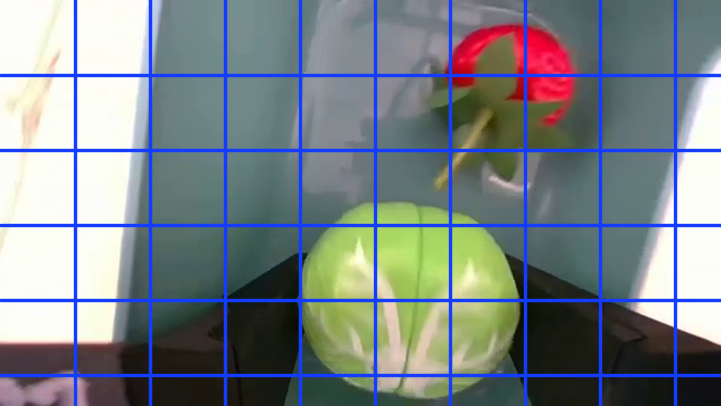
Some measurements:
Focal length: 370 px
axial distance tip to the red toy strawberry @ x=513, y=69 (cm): 1
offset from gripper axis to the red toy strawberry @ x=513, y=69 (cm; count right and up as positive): 3, 6
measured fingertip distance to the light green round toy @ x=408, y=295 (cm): 4
